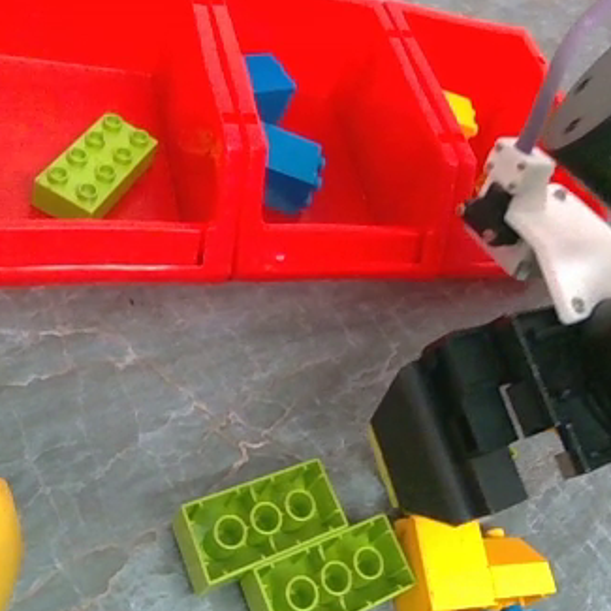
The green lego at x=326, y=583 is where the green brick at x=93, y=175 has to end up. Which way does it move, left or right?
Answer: right
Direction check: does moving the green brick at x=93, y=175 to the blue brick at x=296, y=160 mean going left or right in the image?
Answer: right
